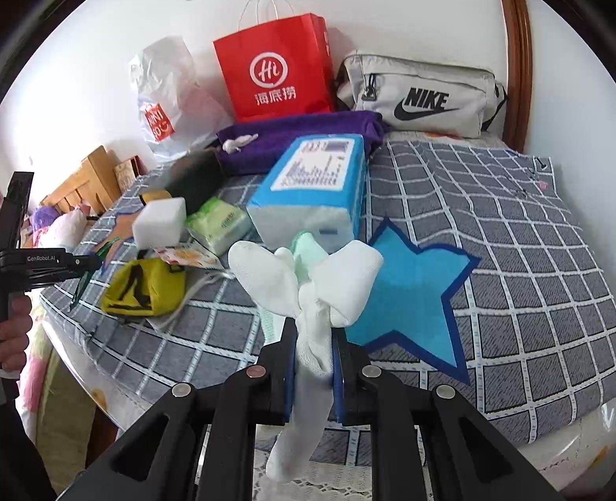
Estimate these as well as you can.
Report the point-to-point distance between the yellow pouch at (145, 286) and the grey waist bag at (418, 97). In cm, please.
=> 53.7 centimeters
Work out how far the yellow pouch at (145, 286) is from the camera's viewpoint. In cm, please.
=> 21.0 centimeters
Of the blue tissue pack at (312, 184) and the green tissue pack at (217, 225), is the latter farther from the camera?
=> yes
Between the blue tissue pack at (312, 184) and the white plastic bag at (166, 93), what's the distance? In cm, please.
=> 47.7 centimeters
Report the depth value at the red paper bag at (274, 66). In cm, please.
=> 40.2 centimeters
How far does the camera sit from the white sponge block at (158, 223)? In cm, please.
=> 20.8 centimeters
